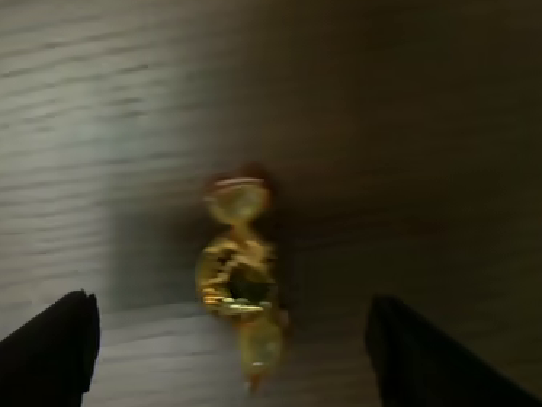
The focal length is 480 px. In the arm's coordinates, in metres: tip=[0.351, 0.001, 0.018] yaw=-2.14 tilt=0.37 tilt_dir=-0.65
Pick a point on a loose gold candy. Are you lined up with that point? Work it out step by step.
Loose gold candy: at (241, 281)
Where the gripper would land: (238, 272)
Offset right in the image ≈ 0.001 m
Offset up in the image ≈ -0.002 m
Image right, in the arm's axes = (cos(yaw), sin(yaw)) = (cos(-2.14), sin(-2.14)) = (-0.539, -0.842)
Image up, in the arm's axes = (-sin(yaw), cos(yaw)) = (0.842, -0.539)
Move = offset right * image right + offset up * image up = 0.001 * (-0.539, -0.842) + (-0.002) * (0.842, -0.539) = (-0.002, 0.000) m
Goal = tip + move = (0.351, 0.001) + (-0.002, 0.000) = (0.349, 0.001) m
Length of the move = sqrt((-0.002)^2 + 0.000^2) = 0.002 m
Lined up (within 0.02 m)? 0.002 < 0.02, so yes
